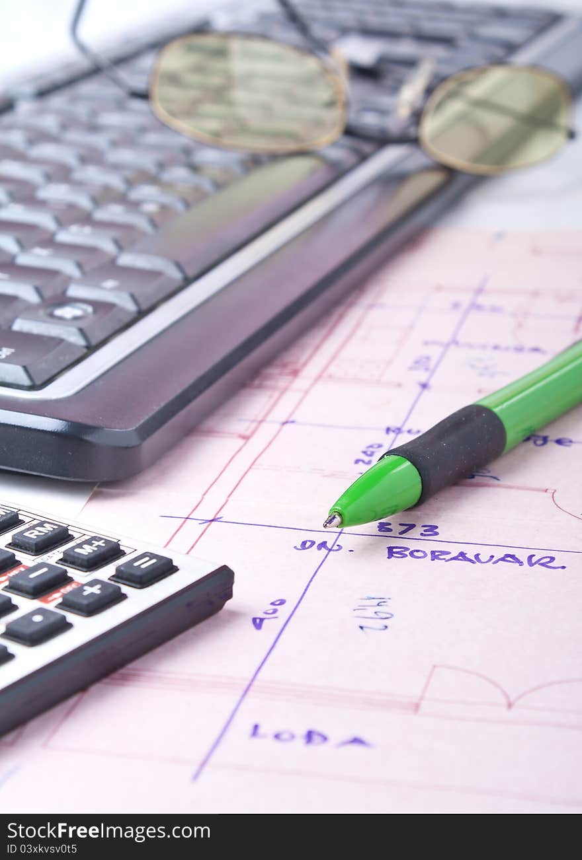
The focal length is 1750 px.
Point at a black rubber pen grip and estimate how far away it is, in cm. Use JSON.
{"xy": [454, 447], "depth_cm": 36.1}
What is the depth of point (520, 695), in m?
0.298
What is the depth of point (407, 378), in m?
0.419
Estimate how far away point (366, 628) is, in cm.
31.7
